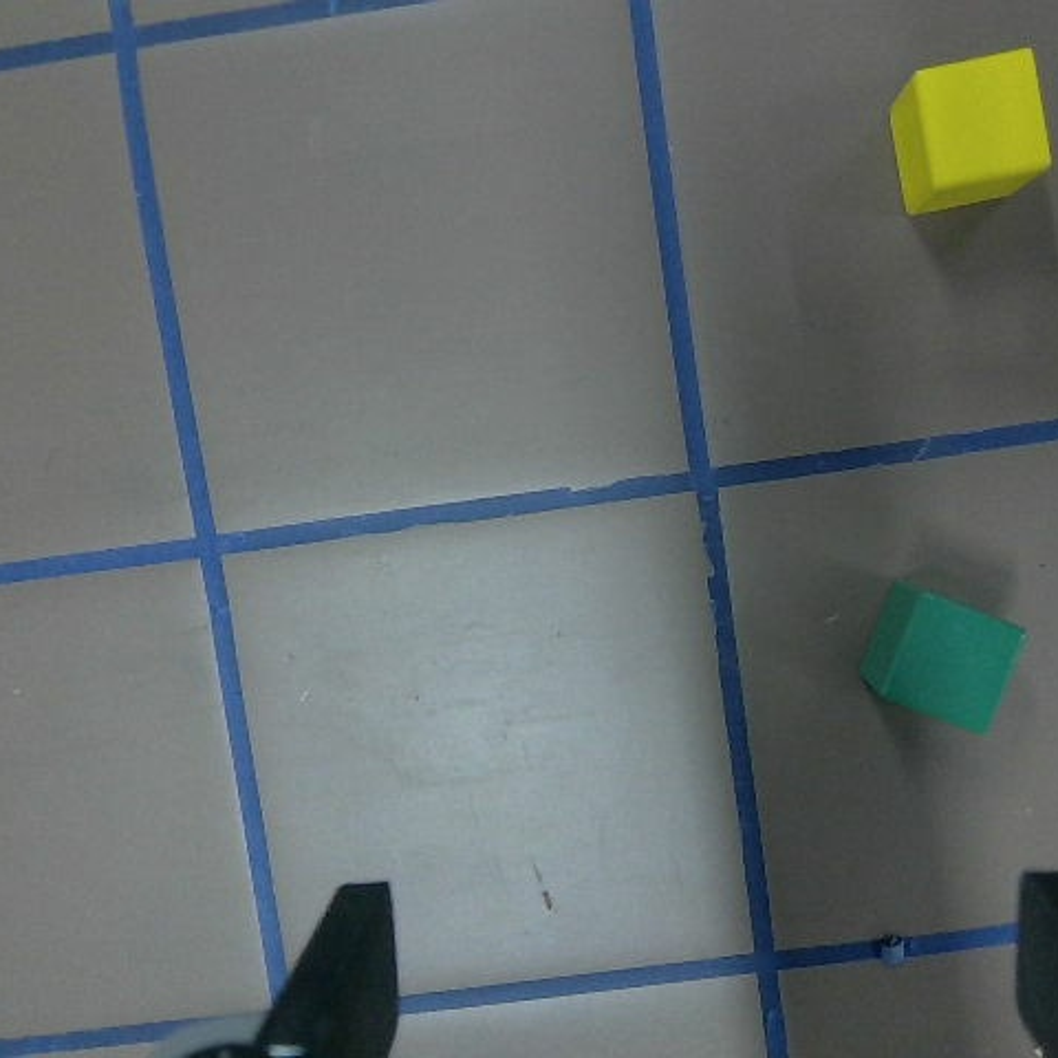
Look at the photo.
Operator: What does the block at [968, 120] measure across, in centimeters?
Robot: 6 cm wide.
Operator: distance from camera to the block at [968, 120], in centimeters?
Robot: The block at [968, 120] sits about 42 cm away.
